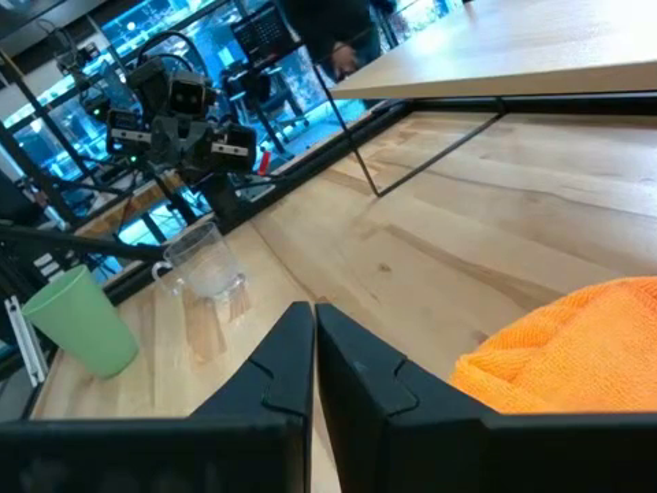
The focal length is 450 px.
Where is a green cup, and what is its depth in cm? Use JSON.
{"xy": [70, 310], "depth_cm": 48.8}
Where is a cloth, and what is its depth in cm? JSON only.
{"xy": [615, 349], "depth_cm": 19.3}
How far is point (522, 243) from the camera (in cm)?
35.5
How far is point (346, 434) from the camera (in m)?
0.08
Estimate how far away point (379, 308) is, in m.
0.38
